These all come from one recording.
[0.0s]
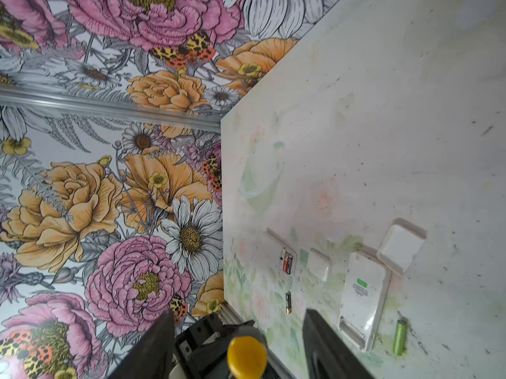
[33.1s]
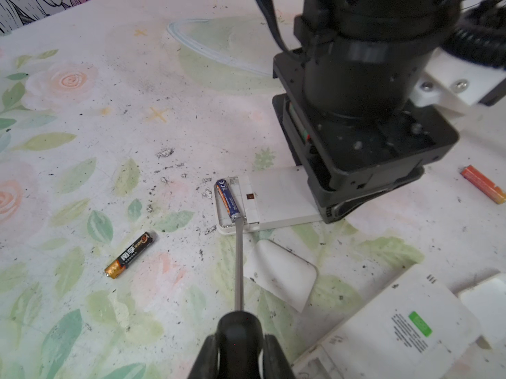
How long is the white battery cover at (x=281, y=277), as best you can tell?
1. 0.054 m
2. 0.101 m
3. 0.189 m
1
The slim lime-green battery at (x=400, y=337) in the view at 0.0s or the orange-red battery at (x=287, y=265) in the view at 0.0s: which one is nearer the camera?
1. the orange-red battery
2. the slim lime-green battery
2
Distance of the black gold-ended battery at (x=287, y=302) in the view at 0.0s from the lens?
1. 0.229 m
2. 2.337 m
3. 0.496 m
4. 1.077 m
3
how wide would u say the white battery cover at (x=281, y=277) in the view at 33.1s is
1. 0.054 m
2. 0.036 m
2
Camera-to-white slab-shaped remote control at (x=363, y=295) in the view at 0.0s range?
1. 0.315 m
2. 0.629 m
1
